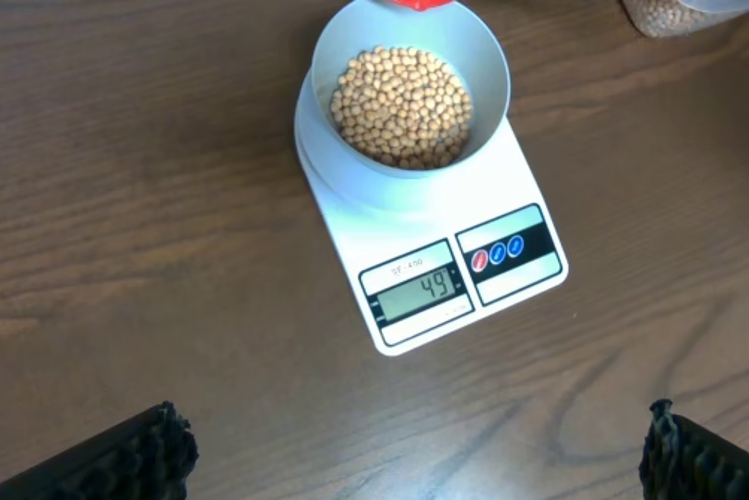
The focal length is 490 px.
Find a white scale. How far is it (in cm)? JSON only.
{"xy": [445, 239], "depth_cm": 34.0}
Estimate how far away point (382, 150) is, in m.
0.310
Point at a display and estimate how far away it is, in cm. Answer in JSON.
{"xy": [428, 288], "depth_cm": 33.8}
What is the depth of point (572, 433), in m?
0.355
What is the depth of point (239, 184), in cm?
34.5
